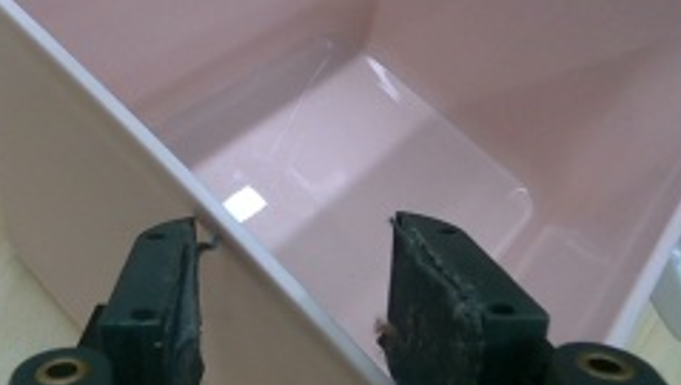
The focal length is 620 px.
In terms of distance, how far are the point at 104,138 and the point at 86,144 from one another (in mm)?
12

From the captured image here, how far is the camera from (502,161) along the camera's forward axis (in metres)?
0.312

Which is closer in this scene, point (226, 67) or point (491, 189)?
point (226, 67)

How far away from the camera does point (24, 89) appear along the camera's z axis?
129 mm

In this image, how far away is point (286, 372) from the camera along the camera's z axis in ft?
0.357

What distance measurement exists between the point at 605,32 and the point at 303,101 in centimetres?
12.5

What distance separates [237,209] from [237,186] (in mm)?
11

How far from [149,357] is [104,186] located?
7.1cm

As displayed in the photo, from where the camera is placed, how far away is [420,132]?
0.307m

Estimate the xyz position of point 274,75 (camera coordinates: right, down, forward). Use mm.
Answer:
(-32, -55, 293)

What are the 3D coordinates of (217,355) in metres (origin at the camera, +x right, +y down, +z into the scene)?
(-0.027, 0.036, 0.133)

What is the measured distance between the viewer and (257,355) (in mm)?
115

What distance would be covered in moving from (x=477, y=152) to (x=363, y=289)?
103mm

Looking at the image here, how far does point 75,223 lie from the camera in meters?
0.158

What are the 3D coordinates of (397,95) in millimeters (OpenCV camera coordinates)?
(27, -47, 315)

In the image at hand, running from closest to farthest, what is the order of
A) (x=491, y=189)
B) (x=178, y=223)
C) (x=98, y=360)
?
(x=98, y=360) < (x=178, y=223) < (x=491, y=189)

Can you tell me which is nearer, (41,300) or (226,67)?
(41,300)

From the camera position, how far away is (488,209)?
29.6cm

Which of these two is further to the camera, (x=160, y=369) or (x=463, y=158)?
(x=463, y=158)

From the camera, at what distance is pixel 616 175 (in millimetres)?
273

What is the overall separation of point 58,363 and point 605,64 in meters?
0.253

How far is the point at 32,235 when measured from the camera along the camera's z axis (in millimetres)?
183

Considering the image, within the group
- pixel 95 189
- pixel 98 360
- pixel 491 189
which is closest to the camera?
pixel 98 360
